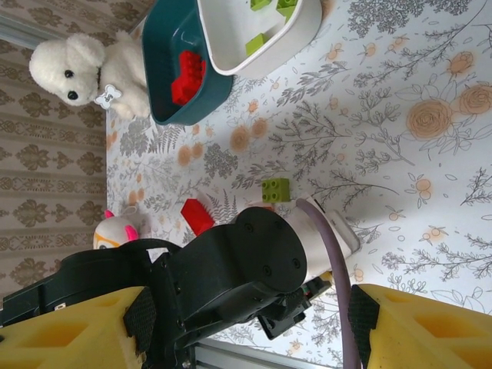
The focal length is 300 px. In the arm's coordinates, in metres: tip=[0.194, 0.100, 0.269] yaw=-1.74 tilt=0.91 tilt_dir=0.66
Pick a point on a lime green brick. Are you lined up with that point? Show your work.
Lime green brick: pixel (275, 191)
Where the gripper would land, going straight down: (439, 244)
Gap right in the picture: about -0.177 m
Gap up in the picture: about 0.062 m
Picture right, in the arm's axes = (cos(yaw), sin(yaw)) = (cos(-1.74), sin(-1.74)) = (-0.168, -0.986)
Picture up, in the arm's axes = (-sin(yaw), cos(yaw)) = (0.986, -0.168)
Move = gap right * picture right + gap up * picture up = -0.177 * (-0.168, -0.986) + 0.062 * (0.986, -0.168) = (0.091, 0.164) m
Target = tip + move = (0.194, 0.100) + (0.091, 0.164) = (0.285, 0.264) m
Length of the move = sqrt(0.091^2 + 0.164^2) = 0.188 m
Lined up (within 0.02 m)? 0.188 >= 0.02, so no
